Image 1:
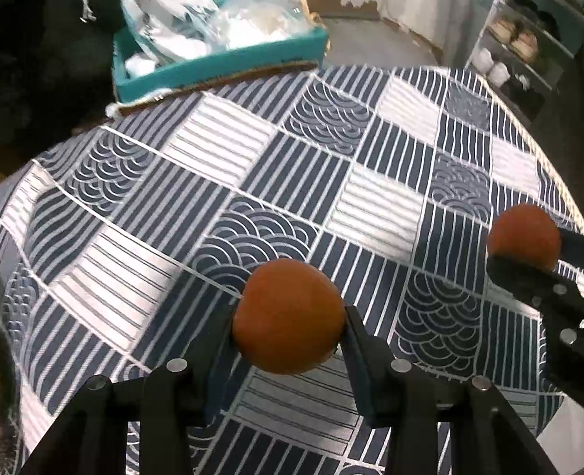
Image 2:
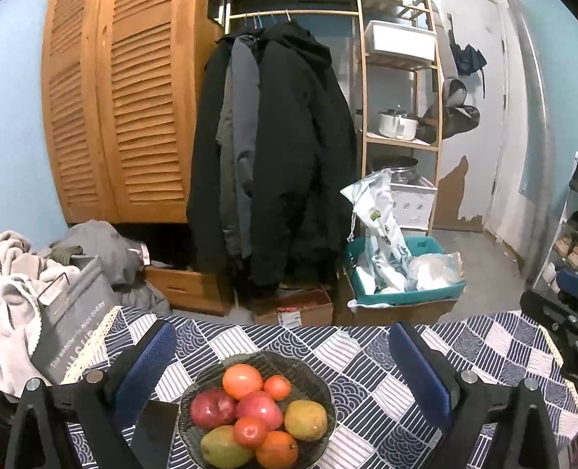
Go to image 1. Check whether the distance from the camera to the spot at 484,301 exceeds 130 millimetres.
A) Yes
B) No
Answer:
A
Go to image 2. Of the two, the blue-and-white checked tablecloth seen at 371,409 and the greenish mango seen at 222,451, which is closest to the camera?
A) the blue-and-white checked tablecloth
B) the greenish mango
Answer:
B
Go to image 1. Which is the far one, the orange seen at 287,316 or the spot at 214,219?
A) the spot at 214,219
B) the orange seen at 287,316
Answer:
A
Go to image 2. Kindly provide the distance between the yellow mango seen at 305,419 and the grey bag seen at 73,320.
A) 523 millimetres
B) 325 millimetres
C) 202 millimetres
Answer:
A
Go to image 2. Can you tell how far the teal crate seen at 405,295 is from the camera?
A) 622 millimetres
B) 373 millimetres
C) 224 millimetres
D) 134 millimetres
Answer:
A
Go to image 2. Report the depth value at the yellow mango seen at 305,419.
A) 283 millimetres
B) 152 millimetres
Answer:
A
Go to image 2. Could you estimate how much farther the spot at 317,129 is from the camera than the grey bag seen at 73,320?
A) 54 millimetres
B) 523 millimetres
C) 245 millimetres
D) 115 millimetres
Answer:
C
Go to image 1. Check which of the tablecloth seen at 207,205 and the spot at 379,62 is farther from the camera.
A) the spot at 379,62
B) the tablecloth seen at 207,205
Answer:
A
